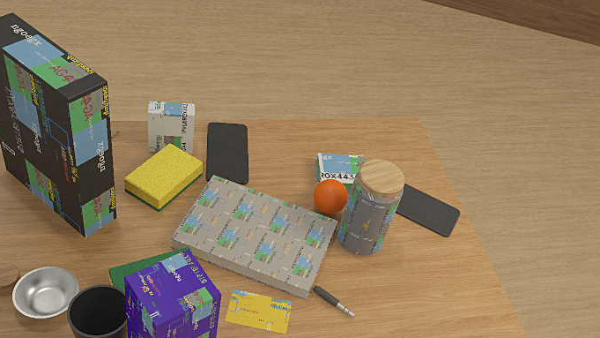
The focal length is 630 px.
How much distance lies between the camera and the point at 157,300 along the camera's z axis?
0.636 meters

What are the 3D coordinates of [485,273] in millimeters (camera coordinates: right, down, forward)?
(297, 167, 997)

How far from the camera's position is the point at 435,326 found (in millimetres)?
910

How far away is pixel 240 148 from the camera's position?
1098 mm

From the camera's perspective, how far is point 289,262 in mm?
922

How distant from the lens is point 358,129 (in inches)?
47.27

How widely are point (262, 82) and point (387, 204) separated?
179.2 cm

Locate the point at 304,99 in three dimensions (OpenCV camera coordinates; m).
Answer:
(0.018, -0.285, 2.582)

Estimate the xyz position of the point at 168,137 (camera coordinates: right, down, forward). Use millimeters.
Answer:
(-217, -52, 1050)

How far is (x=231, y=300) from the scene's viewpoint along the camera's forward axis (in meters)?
0.886

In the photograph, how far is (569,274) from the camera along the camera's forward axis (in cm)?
213.4

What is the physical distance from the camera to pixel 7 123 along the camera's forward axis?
89.5cm

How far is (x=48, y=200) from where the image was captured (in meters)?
0.944

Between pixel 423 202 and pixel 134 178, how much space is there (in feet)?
1.574
